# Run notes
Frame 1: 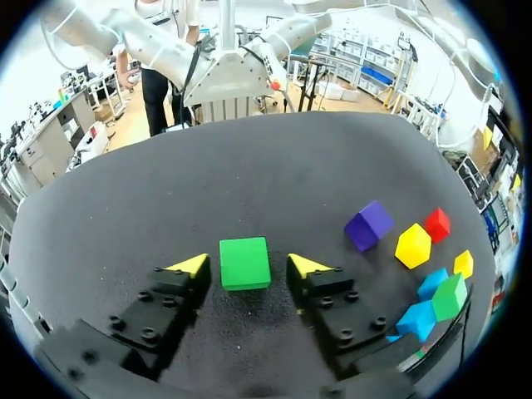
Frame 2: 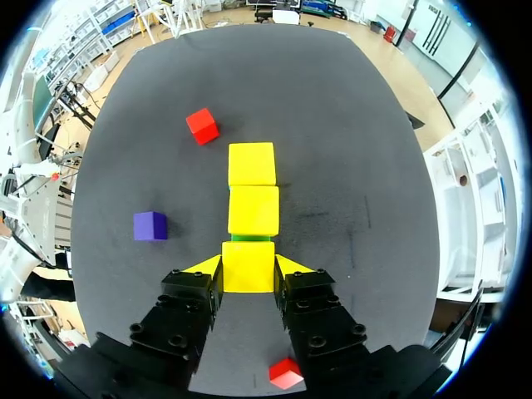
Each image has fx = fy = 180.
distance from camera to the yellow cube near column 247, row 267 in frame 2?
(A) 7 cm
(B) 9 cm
(B)
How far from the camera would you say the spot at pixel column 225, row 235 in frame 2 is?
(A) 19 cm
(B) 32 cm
(A)
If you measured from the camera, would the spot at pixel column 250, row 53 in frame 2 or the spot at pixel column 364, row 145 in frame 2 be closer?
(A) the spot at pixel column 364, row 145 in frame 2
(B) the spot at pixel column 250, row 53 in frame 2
(A)
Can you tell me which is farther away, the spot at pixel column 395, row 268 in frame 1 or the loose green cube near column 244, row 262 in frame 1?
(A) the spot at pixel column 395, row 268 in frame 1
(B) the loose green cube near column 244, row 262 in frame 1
(A)
